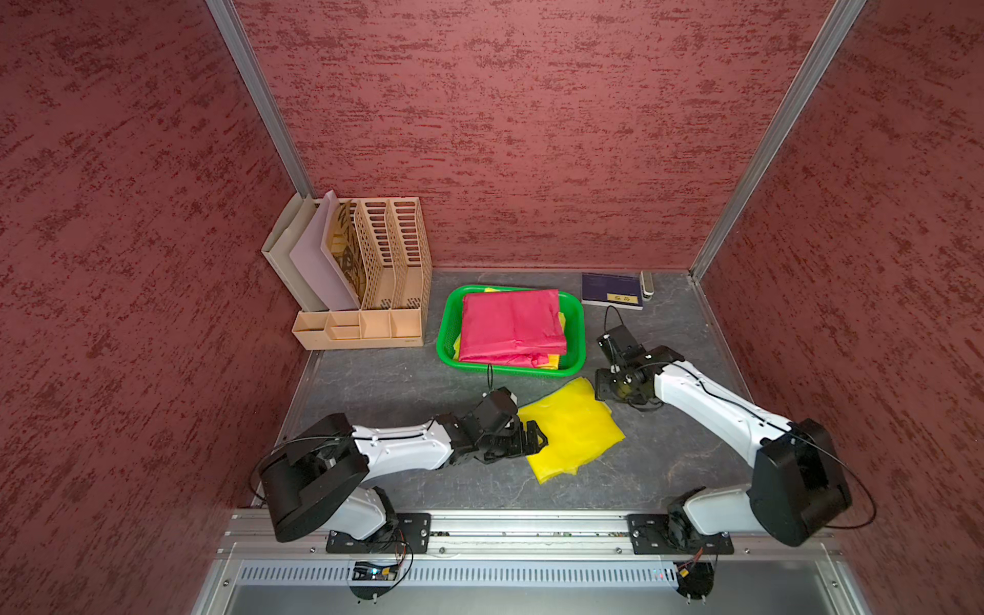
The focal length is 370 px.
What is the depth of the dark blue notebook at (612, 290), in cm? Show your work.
Physical span ≈ 18.5 cm
Endpoints: (582, 288), (642, 292)
Span in pixels = √((642 − 582)² + (292 − 288)²) = 60 px
Depth = focal length × physical span ÷ span in pixels = 370 × 18.5 ÷ 60 = 114.1 cm
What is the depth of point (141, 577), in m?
0.579
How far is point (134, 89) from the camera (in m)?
0.562
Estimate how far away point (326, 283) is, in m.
0.957
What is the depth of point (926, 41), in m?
0.596
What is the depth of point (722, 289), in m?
1.143
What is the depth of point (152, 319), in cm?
59.3
